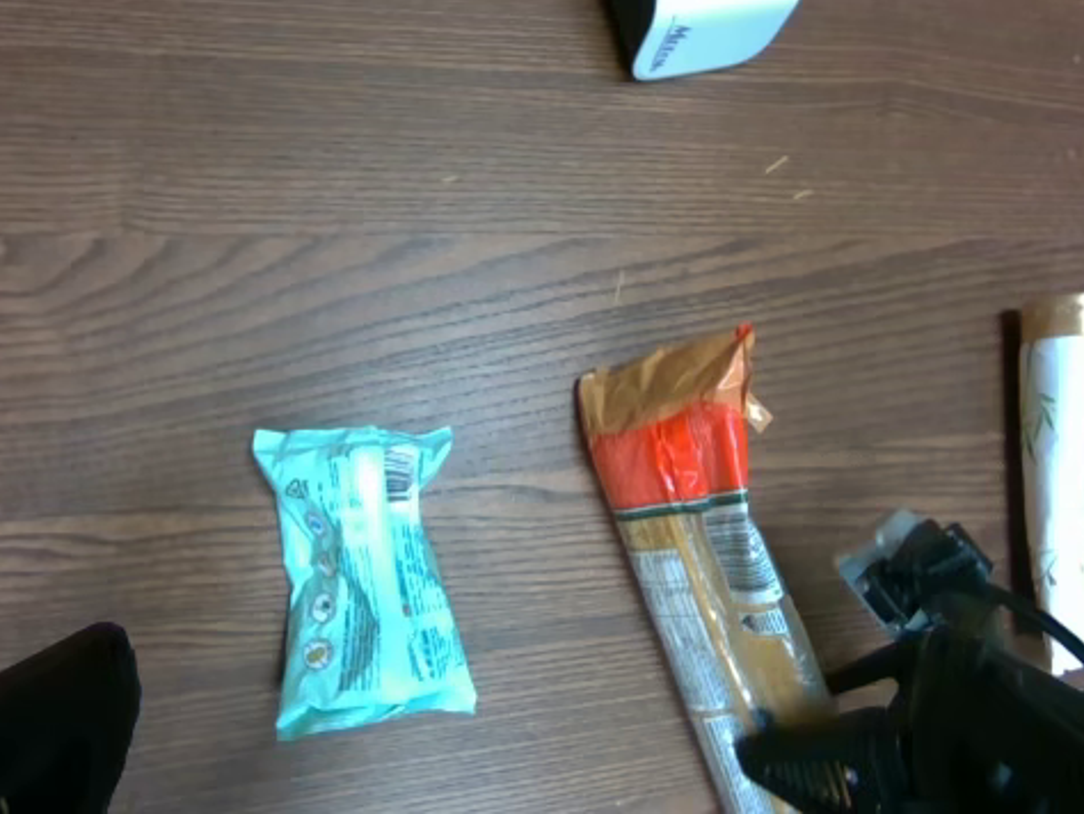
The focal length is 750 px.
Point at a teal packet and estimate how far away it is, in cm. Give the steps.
Pixel: (376, 650)
Edges: (352, 427), (376, 721)
Apparent size = sqrt((376 - 352)**2 + (721 - 427)**2) = 295 px
Real size ~ 12.4 cm
Distance = focal length * real size / apparent size = 750 * 12.4 / 295 = 31.5 cm
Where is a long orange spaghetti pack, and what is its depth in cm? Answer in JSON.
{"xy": [671, 405], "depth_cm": 32.5}
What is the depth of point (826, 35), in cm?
45.0
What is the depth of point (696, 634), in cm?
34.1
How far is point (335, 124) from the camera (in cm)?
36.3
